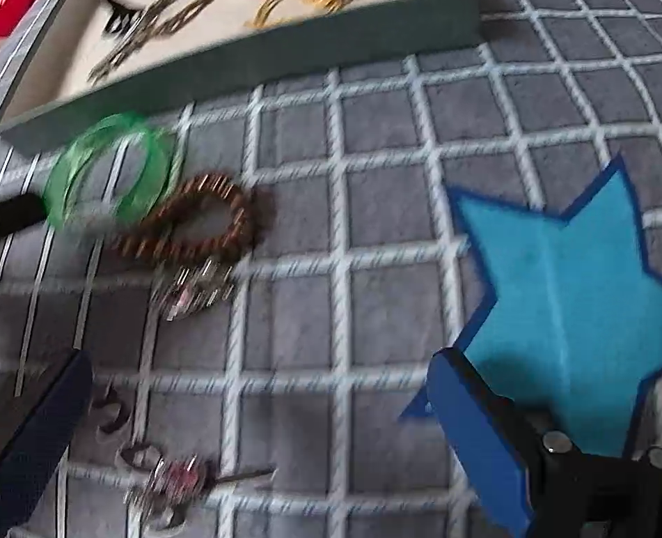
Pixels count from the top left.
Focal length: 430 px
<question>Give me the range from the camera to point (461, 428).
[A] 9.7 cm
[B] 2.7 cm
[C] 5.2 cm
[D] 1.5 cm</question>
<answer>[A] 9.7 cm</answer>
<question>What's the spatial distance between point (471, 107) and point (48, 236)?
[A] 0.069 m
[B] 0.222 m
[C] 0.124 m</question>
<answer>[B] 0.222 m</answer>
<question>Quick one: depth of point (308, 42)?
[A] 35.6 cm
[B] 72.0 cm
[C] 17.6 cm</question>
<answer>[C] 17.6 cm</answer>
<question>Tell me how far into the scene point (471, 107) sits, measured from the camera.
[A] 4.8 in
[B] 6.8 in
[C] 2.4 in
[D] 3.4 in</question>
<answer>[B] 6.8 in</answer>
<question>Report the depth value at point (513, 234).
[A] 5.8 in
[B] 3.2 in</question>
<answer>[A] 5.8 in</answer>
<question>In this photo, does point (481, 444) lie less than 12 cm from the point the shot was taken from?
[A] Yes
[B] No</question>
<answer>[A] Yes</answer>
